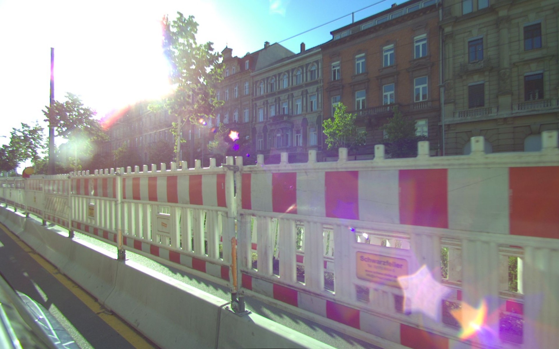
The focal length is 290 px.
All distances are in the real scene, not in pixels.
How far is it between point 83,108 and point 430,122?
26.0m

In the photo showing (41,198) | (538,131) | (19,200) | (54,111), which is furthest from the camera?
(538,131)

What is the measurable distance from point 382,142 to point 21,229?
22.5 meters

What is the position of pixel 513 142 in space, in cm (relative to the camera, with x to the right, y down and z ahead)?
(1788, -223, 2178)

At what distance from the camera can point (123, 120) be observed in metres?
73.5

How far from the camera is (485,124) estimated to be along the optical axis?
22.9 meters

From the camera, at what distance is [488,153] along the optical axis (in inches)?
913

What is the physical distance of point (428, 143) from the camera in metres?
25.9

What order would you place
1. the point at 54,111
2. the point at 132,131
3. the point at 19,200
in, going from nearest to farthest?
1. the point at 19,200
2. the point at 54,111
3. the point at 132,131

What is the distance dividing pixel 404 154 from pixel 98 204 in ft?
76.7

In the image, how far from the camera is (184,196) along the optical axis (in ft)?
79.7

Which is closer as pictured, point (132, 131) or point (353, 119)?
point (353, 119)

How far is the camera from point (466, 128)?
2382 cm

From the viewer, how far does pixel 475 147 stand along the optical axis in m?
23.8

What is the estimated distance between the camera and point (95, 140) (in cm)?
1599

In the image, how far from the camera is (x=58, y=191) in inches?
213

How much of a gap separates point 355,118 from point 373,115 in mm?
14332

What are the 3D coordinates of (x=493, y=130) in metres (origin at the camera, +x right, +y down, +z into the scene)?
(17.04, -3.27, 22.69)

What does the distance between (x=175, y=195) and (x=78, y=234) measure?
16.0m

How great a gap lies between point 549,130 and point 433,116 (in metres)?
7.71

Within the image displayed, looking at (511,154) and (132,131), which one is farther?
(132,131)

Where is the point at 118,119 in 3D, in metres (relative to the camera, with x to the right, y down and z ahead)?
(-40.40, -13.63, 75.03)

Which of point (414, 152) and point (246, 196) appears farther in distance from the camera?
point (414, 152)
